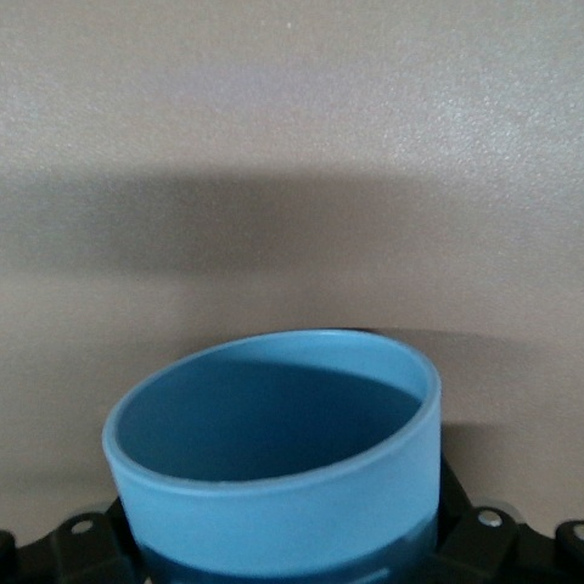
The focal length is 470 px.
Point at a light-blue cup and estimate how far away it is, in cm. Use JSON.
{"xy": [274, 456], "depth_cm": 15.2}
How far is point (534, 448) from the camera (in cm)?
15.9
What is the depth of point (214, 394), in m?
0.14
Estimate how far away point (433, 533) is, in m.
0.11
